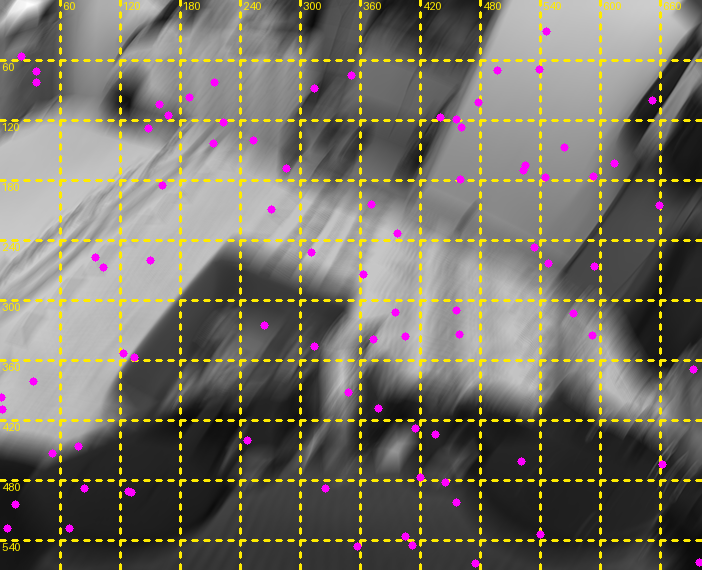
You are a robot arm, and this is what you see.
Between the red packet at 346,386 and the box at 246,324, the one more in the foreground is the red packet.
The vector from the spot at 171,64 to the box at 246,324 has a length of 72.4 centimeters.
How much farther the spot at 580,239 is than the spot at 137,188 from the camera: 87.8 centimeters.
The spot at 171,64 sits 58.3 centimeters from the camera.
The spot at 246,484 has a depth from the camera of 5.3 centimeters.
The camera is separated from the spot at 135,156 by 57.2 centimeters.
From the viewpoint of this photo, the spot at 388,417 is 9.8 centimeters away.
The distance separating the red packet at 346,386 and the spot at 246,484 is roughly 8.2 centimeters.
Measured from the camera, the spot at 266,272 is 33.5 centimeters away.
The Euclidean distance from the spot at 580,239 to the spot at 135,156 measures 188.2 centimeters.
